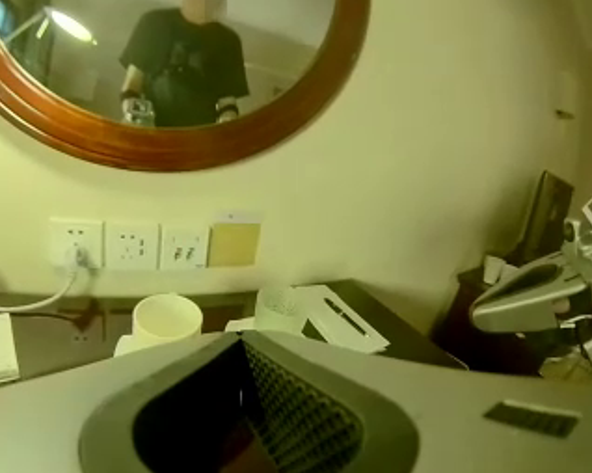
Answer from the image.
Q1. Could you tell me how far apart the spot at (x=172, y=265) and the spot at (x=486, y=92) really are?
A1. 114.4 centimetres.

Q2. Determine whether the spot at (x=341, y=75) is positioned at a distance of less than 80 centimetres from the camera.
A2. Yes.

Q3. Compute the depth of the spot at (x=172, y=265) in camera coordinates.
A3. 48.7 centimetres.

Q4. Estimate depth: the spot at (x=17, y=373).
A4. 23.2 centimetres.

